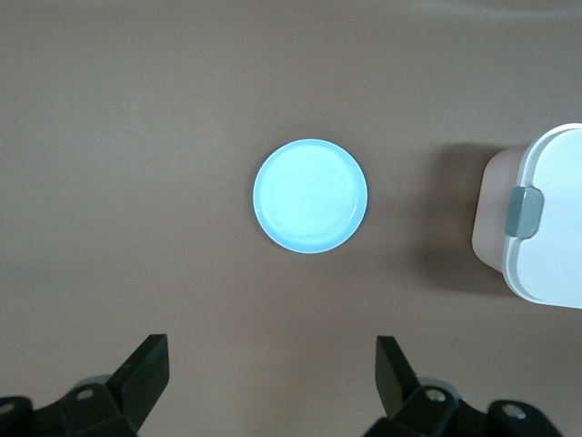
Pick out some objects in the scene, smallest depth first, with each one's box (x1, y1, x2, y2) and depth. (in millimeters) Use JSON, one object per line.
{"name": "white plastic container", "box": [472, 124, 582, 308], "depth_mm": 451}
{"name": "light blue plate", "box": [253, 139, 367, 253], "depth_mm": 587}

